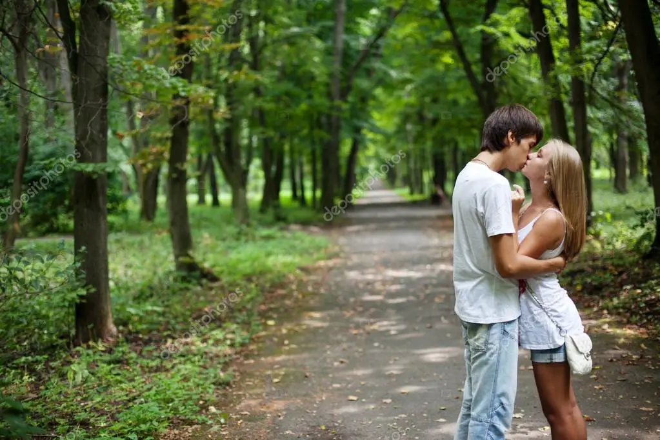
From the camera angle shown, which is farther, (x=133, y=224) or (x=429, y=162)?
(x=429, y=162)

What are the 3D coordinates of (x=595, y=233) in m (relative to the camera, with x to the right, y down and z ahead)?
(5.20, 0.26, 11.88)

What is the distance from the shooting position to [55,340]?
22.5 feet

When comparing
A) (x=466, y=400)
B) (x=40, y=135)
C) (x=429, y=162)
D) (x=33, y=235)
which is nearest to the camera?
(x=466, y=400)

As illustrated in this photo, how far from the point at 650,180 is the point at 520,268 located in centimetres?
1090

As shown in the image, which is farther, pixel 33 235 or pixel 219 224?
pixel 219 224

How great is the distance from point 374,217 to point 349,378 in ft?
74.4

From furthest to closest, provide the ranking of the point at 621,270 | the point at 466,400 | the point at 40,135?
the point at 621,270
the point at 40,135
the point at 466,400

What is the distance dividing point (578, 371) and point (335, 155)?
2426 centimetres

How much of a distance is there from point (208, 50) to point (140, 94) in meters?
3.28

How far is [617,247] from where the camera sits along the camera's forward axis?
1115cm

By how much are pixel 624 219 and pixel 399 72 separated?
18.6 m

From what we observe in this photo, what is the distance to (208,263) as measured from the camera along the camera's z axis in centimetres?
1316

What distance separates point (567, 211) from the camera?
316 cm

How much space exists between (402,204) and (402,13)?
712 inches

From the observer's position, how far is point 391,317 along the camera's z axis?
9.19m

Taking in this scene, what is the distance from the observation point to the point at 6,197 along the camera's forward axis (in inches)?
209

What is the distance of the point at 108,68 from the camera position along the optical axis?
281 inches

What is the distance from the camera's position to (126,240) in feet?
52.0

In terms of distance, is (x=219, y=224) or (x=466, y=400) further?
(x=219, y=224)

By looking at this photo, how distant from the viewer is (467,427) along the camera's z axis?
3232mm

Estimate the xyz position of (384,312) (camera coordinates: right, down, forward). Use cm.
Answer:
(87, 146, 956)

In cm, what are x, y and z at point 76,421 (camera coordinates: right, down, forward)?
(-207, 165, 495)
